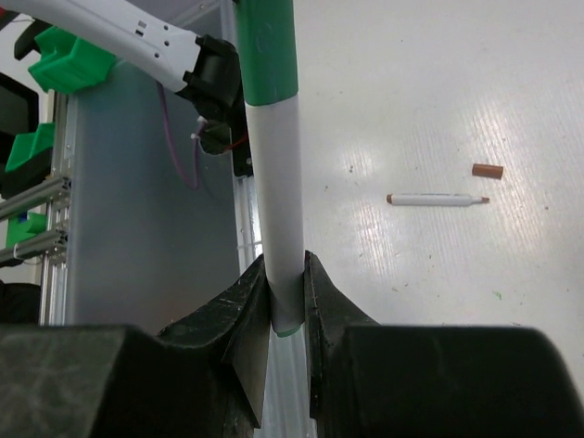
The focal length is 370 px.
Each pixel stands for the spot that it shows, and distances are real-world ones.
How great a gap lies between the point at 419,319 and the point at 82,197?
696 millimetres

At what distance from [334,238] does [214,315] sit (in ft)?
1.292

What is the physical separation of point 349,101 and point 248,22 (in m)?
0.457

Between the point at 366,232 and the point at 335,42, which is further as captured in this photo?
the point at 335,42

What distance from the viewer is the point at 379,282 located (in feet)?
1.421

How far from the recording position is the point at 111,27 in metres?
0.386

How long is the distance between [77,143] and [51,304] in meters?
0.347

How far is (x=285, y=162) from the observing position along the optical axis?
0.097 m

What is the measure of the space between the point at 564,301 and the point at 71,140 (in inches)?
36.69

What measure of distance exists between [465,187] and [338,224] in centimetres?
15.8

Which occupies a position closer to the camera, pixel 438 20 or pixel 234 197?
pixel 438 20

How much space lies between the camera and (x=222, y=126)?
1.951 ft

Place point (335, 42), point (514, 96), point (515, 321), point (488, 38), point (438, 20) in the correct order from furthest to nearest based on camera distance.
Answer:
point (335, 42) → point (438, 20) → point (488, 38) → point (514, 96) → point (515, 321)

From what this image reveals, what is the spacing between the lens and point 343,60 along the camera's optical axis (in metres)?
0.527

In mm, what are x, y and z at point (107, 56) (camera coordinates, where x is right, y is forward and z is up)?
(-397, 786, 351)

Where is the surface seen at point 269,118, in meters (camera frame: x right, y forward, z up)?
(-0.005, 0.089, 0.024)

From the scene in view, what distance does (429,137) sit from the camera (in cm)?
44.1

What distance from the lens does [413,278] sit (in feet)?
1.364

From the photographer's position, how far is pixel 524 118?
39.4 centimetres

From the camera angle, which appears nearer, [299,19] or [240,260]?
[240,260]

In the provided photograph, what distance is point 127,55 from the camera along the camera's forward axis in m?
0.410

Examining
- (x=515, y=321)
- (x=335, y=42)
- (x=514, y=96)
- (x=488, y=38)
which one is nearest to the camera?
(x=515, y=321)

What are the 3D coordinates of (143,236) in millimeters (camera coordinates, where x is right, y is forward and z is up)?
(-261, 646, -30)
